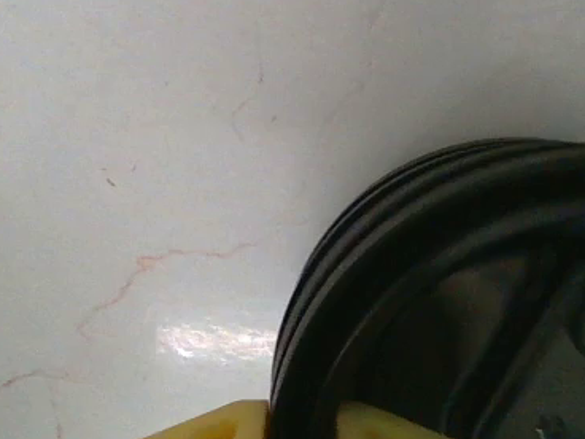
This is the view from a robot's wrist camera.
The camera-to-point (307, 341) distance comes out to 0.087m.
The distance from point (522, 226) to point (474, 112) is 0.050m.
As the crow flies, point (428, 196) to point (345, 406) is 0.032m.
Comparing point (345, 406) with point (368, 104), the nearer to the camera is point (345, 406).
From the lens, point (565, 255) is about 0.106m away.
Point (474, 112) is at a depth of 0.129m.
